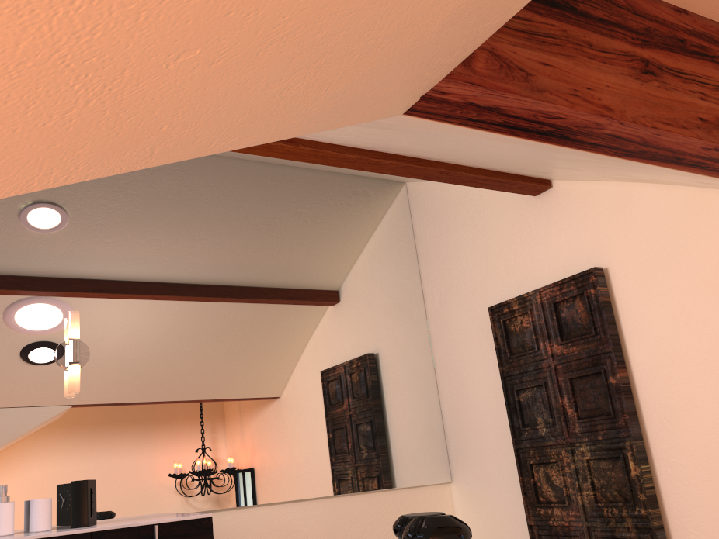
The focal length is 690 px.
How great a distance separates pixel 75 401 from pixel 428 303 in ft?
6.02

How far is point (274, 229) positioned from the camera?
3432 mm

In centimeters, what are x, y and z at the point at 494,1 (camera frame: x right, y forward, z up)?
(17, 88, 33)

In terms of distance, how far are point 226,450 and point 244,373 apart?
35 centimetres

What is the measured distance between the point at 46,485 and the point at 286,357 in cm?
114

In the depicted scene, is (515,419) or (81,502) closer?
(81,502)

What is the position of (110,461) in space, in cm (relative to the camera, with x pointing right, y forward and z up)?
(-99, 269, -76)

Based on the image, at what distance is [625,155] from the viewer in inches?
59.8

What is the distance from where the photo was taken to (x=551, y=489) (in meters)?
2.78

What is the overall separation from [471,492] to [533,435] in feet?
1.98

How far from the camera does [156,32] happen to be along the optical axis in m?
0.47

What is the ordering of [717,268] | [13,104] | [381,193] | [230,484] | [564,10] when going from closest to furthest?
[13,104], [564,10], [717,268], [230,484], [381,193]

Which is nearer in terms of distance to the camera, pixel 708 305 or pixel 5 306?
pixel 708 305

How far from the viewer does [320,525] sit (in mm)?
3049

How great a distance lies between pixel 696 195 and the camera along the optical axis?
240 cm

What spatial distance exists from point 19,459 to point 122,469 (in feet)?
1.23

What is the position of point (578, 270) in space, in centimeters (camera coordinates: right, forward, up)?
(89, 282, 0)

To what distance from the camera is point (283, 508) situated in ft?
9.81

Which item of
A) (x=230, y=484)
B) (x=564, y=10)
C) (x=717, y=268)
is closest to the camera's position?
(x=564, y=10)

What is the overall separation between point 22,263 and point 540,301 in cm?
213

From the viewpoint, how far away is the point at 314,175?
145 inches

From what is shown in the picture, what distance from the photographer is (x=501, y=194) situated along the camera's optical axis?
3.27m

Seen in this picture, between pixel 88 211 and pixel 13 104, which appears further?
pixel 88 211
